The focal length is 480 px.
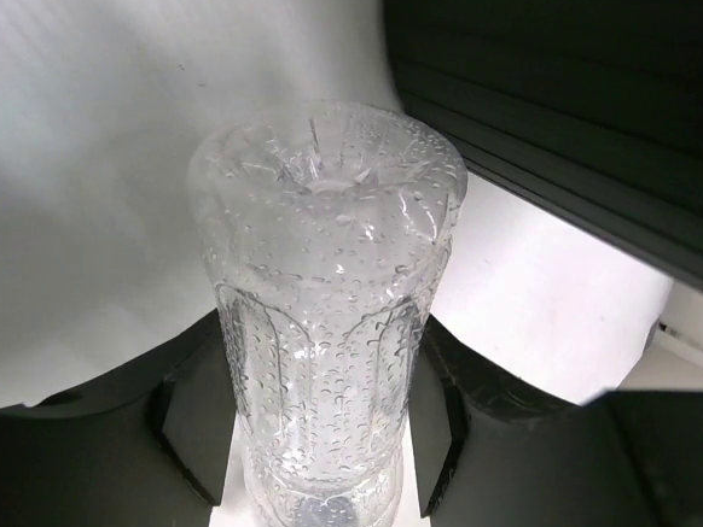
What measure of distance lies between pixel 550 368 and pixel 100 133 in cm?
52.0

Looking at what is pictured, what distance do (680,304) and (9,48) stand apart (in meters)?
0.997

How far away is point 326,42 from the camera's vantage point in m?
0.165

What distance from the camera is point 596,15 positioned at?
10.8cm

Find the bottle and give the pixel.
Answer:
(326, 327)

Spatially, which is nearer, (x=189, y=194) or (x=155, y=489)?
(x=155, y=489)

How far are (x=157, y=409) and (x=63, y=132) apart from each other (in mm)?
93

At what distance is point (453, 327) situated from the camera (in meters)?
0.332

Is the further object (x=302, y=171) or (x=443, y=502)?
(x=302, y=171)

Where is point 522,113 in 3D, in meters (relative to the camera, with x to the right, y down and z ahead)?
(0.050, -0.044, 0.140)

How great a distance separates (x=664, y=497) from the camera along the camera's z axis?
0.030 metres

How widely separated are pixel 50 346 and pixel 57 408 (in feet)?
0.338

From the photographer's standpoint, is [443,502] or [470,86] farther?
[470,86]

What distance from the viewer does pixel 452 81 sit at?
155 millimetres

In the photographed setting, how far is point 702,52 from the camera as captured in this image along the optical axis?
96 millimetres

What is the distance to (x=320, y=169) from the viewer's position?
97 mm

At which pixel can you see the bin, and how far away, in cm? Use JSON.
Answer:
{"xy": [568, 86], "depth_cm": 12.2}

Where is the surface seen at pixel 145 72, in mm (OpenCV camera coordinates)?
(-59, -54, 132)

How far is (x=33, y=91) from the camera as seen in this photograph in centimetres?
11.7
